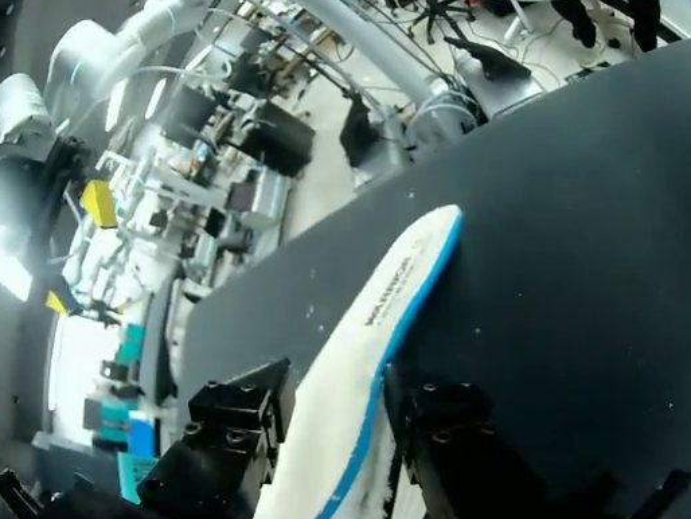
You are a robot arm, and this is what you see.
Q: Report the depth value at point <252, 70>.
A: The depth at point <252, 70> is 3.024 meters.
Q: Camera distance of point <168, 359>?
A: Relative to the camera, point <168, 359> sits at a depth of 1.002 meters.
Q: How far does point <291, 233> lie from the point of view of this shot?
A: From the lens, point <291, 233> is about 1.944 meters away.
Q: What's the depth to point <381, 143>?
A: The distance between the lens and point <381, 143> is 1.012 meters.
